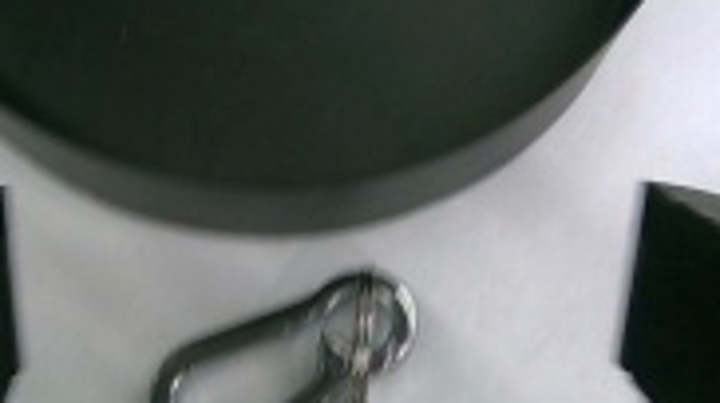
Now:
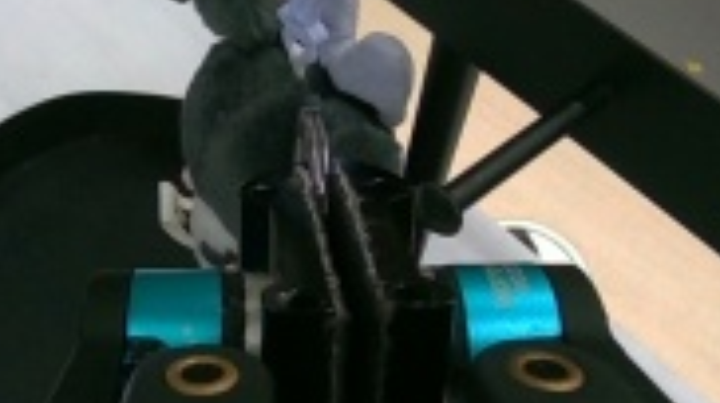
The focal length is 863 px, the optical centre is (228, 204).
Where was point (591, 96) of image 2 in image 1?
moved
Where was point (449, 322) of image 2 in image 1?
on the gripper
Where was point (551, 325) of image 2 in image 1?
on the gripper
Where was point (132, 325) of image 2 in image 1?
on the gripper
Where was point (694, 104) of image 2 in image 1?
moved
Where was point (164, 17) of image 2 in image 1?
out of view
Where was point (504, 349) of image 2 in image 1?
on the gripper
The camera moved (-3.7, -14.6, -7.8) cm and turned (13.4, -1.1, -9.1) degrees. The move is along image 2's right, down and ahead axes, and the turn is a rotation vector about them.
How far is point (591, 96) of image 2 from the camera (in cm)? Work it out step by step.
Same point in image 1: it moved, so can't triangulate
Estimated depth ≈ 14.4 cm
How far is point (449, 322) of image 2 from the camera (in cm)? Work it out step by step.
Same point in image 1: it moves with the camera, so can't triangulate
Estimated depth ≈ 8.0 cm
